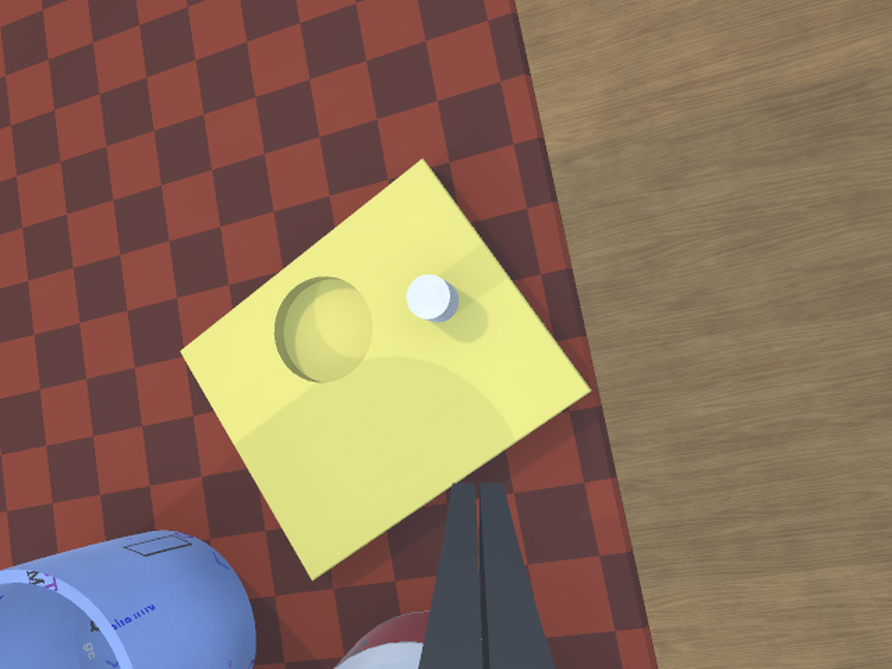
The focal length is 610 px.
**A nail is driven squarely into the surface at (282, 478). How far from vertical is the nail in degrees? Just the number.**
0

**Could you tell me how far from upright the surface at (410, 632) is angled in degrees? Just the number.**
0

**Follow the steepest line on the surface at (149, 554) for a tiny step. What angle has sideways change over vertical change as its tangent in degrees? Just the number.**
3

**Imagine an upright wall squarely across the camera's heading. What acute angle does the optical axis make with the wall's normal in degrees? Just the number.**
75

